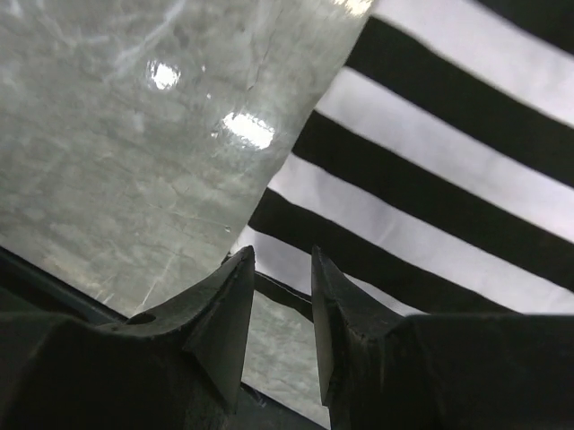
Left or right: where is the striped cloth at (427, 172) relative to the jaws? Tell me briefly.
For the striped cloth, it's right.
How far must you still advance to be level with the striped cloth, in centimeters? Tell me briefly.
Approximately 2.4 cm.
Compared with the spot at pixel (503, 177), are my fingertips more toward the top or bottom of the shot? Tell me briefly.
The fingertips are nearer the bottom of the shot than the spot at pixel (503, 177).
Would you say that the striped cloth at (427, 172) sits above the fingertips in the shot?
Yes.
